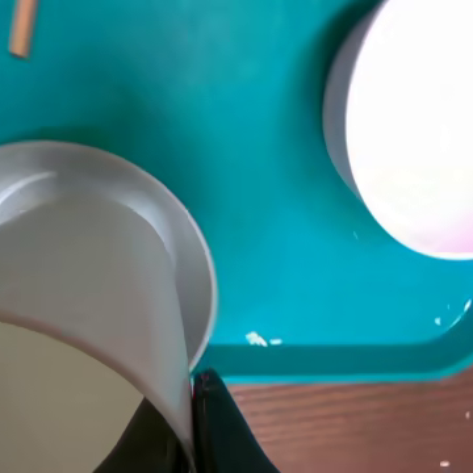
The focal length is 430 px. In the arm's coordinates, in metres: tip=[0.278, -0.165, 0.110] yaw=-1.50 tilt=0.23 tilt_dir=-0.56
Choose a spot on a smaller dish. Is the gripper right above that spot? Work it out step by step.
Smaller dish: pixel (17, 176)
Where the gripper would land: (154, 242)
Error right in the image ≈ -0.055 m
Error up in the image ≈ 0.036 m
Image right, in the arm's axes = (cos(yaw), sin(yaw)) = (cos(-1.50), sin(-1.50)) = (0.071, -0.997)
Image up, in the arm's axes = (-sin(yaw), cos(yaw)) = (0.997, 0.071)
Move = error right × image right + error up × image up = -0.055 × (0.071, -0.997) + 0.036 × (0.997, 0.071) = (0.032, 0.057) m
Goal = tip + move = (0.278, -0.165) + (0.032, 0.057) = (0.310, -0.108) m
Length of the move = √(0.032² + 0.057²) = 0.065 m
Lined up (within 0.02 m)? 0.065 ≥ 0.02, so no
